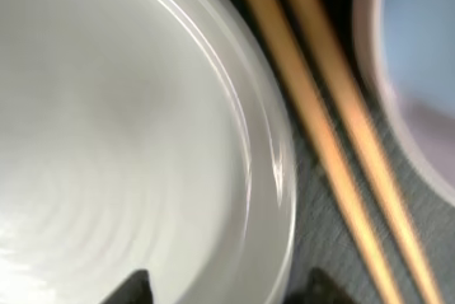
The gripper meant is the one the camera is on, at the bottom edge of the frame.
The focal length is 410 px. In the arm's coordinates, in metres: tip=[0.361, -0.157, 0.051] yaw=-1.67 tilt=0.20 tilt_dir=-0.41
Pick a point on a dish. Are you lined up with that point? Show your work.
Dish: at (60, 148)
Spot straight below the gripper: (220, 200)
Gap right in the picture ≈ -0.054 m
Gap up in the picture ≈ 0.019 m
Picture right, in the arm's axes = (cos(yaw), sin(yaw)) = (cos(-1.67), sin(-1.67)) = (-0.099, -0.995)
Picture up, in the arm's axes = (-sin(yaw), cos(yaw)) = (0.995, -0.099)
Move = gap right * picture right + gap up * picture up = -0.054 * (-0.099, -0.995) + 0.019 * (0.995, -0.099) = (0.024, 0.052) m
Goal = tip + move = (0.361, -0.157) + (0.024, 0.052) = (0.385, -0.105) m
Length of the move = sqrt(0.024^2 + 0.052^2) = 0.057 m
Lined up (within 0.02 m)? 0.057 >= 0.02, so no
